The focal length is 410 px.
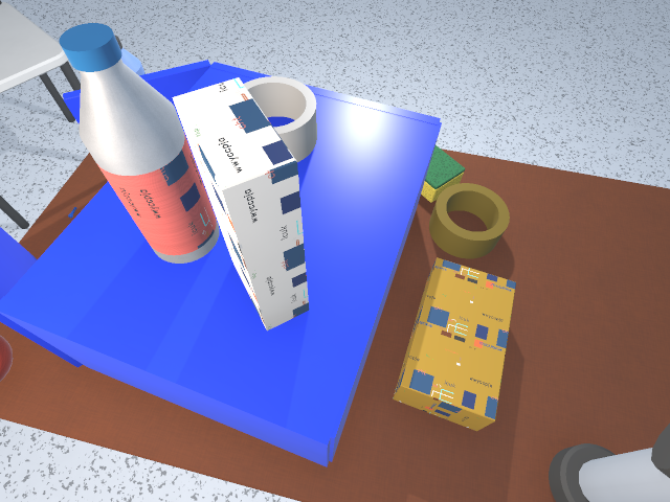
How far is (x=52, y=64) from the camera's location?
116.9cm

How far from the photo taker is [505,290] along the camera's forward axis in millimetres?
513

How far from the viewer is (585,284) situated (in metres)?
0.592

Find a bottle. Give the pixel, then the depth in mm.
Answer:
(140, 147), 279 mm

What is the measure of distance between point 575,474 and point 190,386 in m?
0.400

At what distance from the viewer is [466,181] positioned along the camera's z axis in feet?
2.279

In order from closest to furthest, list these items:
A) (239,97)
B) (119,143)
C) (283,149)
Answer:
(283,149)
(239,97)
(119,143)

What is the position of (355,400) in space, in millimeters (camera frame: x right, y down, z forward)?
(25, 181, 500)

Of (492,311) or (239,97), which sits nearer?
(239,97)

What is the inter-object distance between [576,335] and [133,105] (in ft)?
1.878

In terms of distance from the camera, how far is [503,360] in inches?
18.31

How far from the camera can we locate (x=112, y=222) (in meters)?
0.423

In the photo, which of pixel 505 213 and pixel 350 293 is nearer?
pixel 350 293

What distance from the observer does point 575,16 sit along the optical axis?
7.261ft

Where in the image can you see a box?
(458,345)

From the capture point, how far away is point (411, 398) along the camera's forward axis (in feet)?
1.549

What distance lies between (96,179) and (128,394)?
1.226 feet

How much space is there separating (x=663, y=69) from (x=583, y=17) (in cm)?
51.2

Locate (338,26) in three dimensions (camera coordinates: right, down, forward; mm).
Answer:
(19, -1150, 2114)
